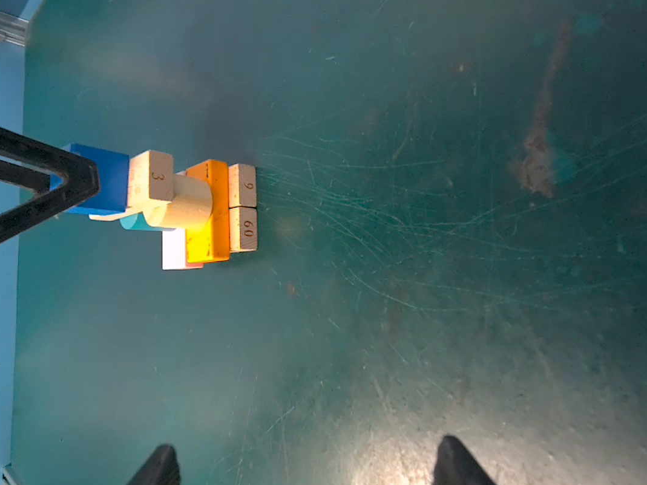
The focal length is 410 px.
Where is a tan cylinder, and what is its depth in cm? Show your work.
Pixel: (189, 211)
Edges: (176, 227), (179, 175)
Size in the image = √((179 - 176)² + (227 - 175)²) = 52 px
Physical size ≈ 2.8 cm
Distance = focal length × physical size / size in the image = 410 × 2.8 / 52 = 22.1 cm
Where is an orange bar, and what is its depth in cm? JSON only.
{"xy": [209, 241], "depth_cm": 24.4}
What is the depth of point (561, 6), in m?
0.144
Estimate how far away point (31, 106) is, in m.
0.670
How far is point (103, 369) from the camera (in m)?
0.415
